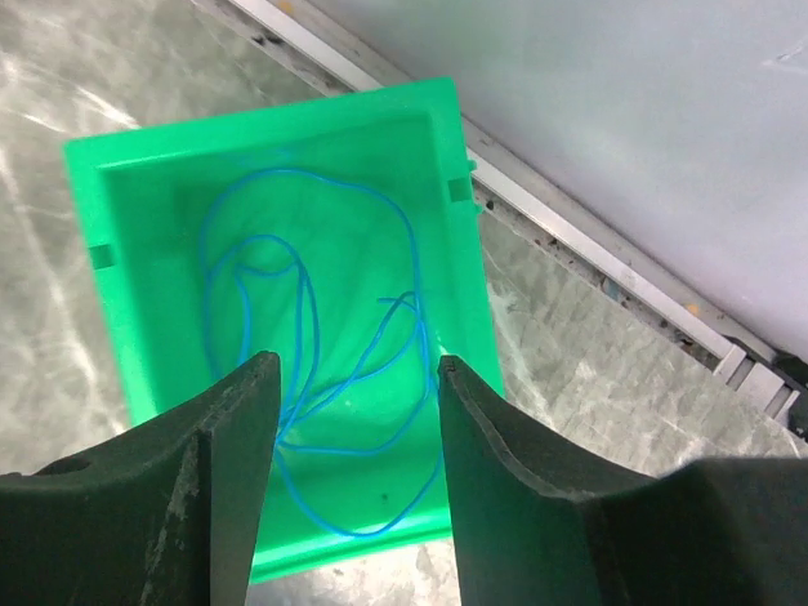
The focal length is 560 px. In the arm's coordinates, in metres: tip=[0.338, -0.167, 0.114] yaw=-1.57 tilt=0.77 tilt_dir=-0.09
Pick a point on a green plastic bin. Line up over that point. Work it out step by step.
Green plastic bin: at (214, 147)
Spot straight below the gripper: (347, 310)
Gap right in the image ≈ -0.042 m
Gap up in the image ≈ 0.060 m
Image right, in the arm's axes = (cos(yaw), sin(yaw)) = (cos(-1.57), sin(-1.57)) = (0.001, -1.000)
Image up, in the arm's axes = (-sin(yaw), cos(yaw)) = (1.000, 0.001)
Move = gap right * image right + gap up * image up = -0.042 * (0.001, -1.000) + 0.060 * (1.000, 0.001) = (0.060, 0.042) m
Goal = tip + move = (0.338, -0.167) + (0.060, 0.042) = (0.398, -0.125) m
Distance to move = sqrt(0.060^2 + 0.042^2) = 0.073 m
Already lined up (within 0.02 m)? 0.073 >= 0.02, so no
